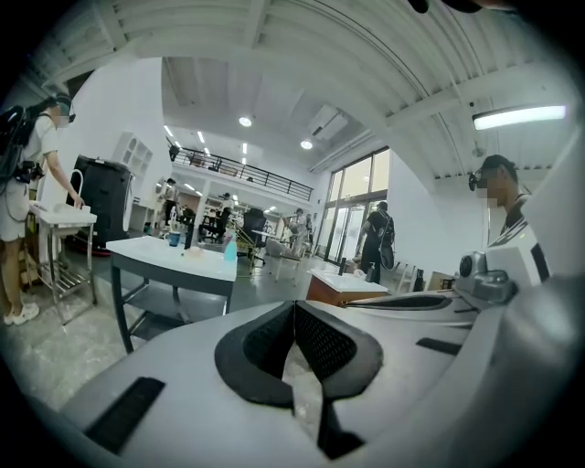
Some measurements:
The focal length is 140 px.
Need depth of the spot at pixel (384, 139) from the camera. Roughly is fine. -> 59 inches.
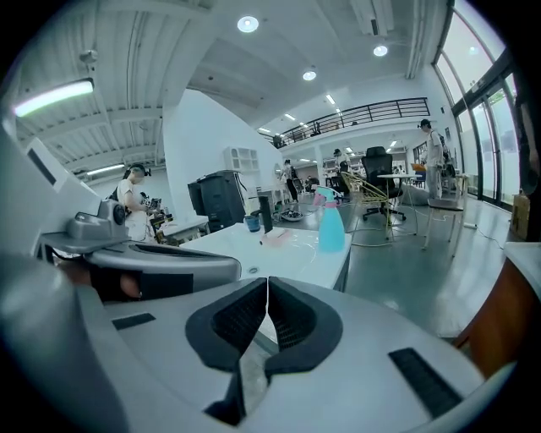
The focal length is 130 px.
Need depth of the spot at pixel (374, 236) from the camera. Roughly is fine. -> 47 inches.
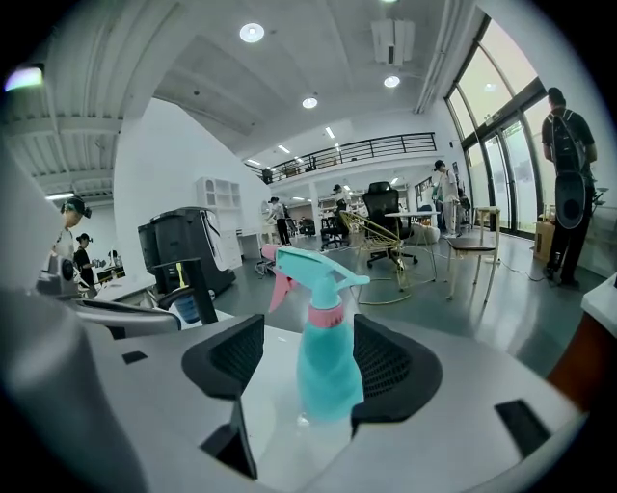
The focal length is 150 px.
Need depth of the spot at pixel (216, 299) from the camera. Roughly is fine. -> 58 inches.
